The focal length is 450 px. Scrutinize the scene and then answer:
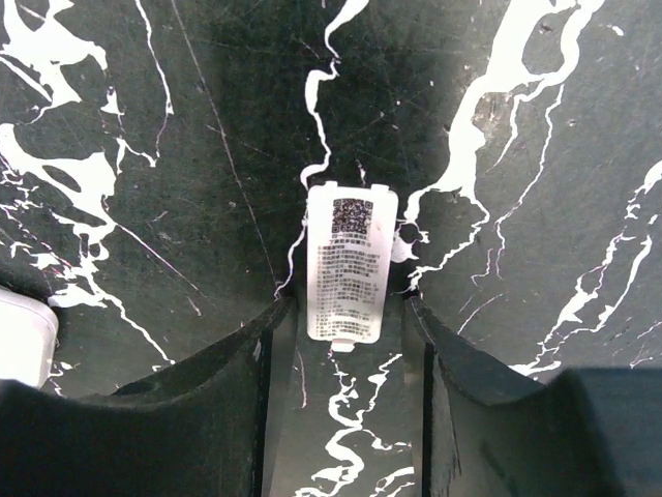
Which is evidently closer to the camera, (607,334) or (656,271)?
(656,271)

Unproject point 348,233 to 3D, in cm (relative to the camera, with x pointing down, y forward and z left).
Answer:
(-0.4, 12.8, -0.5)

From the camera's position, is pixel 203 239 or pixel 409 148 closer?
pixel 409 148

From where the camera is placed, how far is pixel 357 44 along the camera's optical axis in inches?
3.75

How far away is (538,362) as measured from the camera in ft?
0.55

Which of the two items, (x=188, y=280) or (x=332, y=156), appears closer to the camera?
(x=332, y=156)

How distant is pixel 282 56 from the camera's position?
0.323ft

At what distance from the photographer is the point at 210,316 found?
6.24 inches

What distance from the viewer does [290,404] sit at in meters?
0.20

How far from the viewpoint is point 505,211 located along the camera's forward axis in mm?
121

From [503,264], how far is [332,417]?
111 mm

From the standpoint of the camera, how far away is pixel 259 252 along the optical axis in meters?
0.14

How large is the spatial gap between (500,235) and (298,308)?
68mm

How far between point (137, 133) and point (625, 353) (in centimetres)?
17.9

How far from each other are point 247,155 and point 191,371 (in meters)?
0.06

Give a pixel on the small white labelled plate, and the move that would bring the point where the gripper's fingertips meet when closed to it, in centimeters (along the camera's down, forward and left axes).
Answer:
[348,264], offset (-1.4, -1.5, 0.0)

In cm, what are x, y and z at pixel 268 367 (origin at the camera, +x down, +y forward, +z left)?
(2.8, 10.6, 1.4)

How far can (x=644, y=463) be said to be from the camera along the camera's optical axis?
0.091 ft
